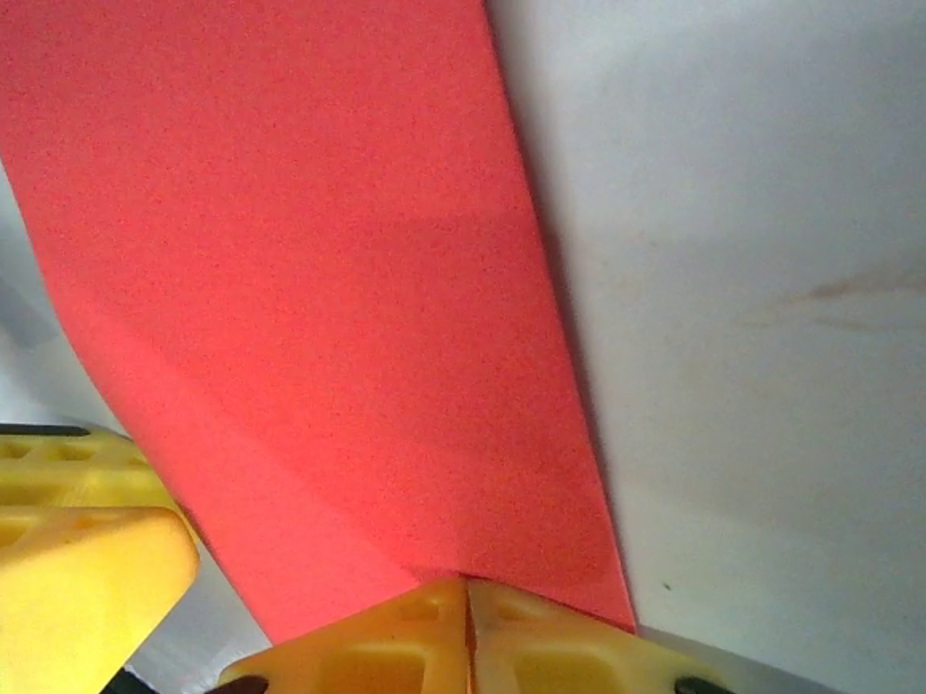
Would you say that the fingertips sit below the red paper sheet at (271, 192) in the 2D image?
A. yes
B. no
A

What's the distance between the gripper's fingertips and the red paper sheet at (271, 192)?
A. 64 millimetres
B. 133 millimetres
A

